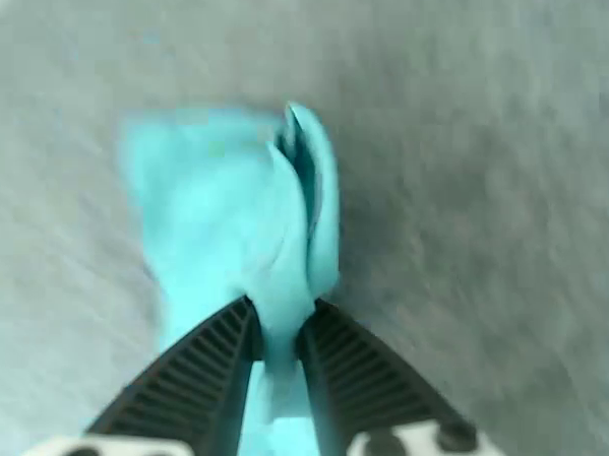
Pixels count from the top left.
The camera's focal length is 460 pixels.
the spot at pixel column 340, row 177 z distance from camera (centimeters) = 28
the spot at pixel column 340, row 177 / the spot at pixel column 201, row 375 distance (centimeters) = 20
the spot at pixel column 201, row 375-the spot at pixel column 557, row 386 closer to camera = spot at pixel column 201, row 375
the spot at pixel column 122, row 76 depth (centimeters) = 32
